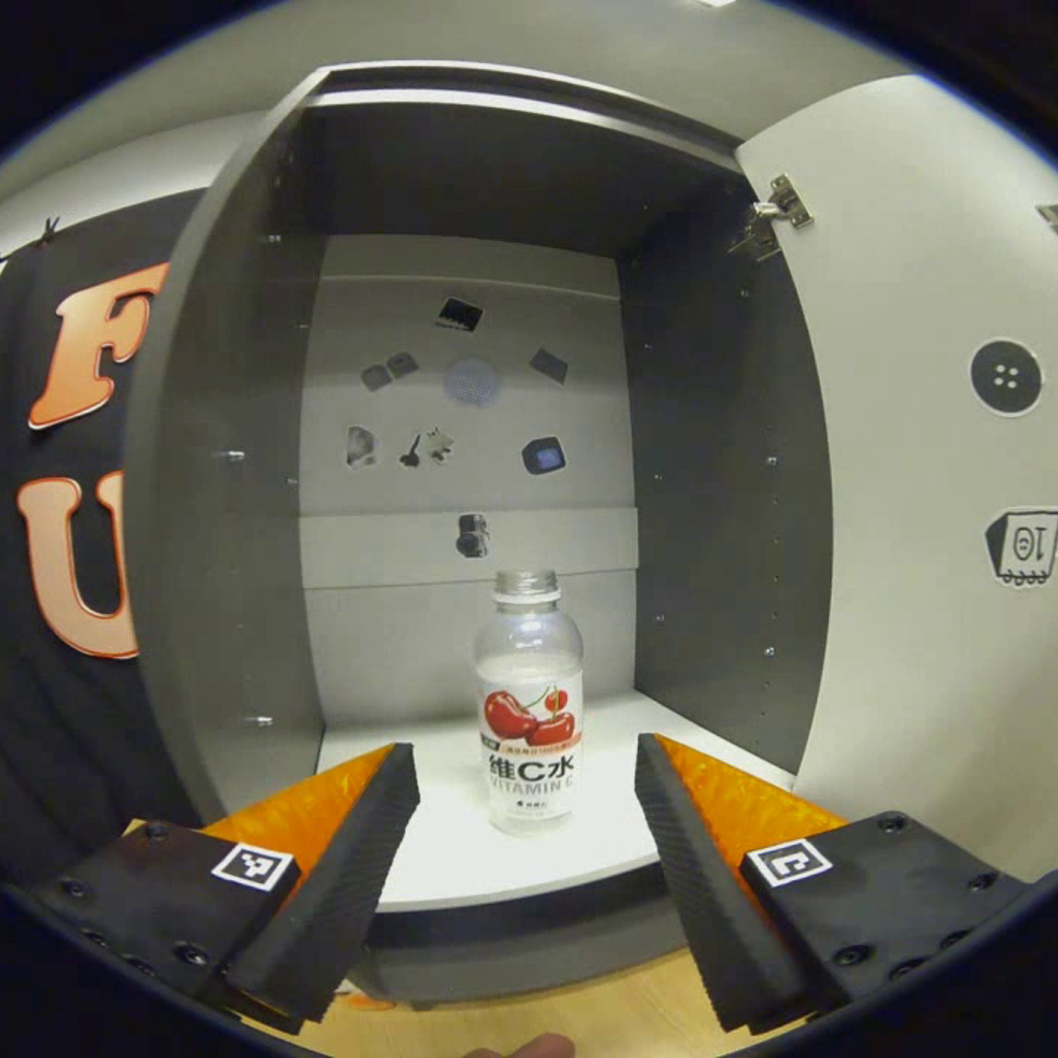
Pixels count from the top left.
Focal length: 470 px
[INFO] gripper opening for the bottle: 58 millimeters
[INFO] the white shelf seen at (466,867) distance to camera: 220 millimeters
